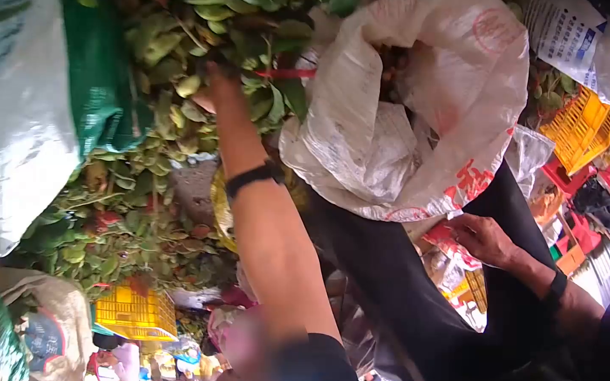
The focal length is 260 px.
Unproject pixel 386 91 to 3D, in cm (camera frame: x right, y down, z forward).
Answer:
(14.6, -17.9, 43.5)

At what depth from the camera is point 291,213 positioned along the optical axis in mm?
279

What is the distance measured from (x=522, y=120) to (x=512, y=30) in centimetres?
52.1

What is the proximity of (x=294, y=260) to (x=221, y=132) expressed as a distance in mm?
186

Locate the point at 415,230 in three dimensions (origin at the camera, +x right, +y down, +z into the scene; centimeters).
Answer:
(58.6, 21.7, 129.7)

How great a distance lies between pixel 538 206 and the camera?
165.1 centimetres

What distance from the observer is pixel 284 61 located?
40.0 cm

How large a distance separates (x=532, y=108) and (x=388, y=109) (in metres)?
0.558

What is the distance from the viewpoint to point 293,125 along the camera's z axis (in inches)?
16.77

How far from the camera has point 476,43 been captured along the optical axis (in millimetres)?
258

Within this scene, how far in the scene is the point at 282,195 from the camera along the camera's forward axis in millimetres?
286

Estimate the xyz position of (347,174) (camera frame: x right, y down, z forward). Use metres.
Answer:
(0.053, -0.020, 0.328)

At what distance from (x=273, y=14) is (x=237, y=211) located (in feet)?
0.909

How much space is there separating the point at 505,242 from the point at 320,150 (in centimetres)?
31.5

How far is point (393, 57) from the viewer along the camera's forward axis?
15.14 inches

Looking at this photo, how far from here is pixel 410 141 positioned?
36.7cm

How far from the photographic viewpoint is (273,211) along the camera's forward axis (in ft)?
0.877
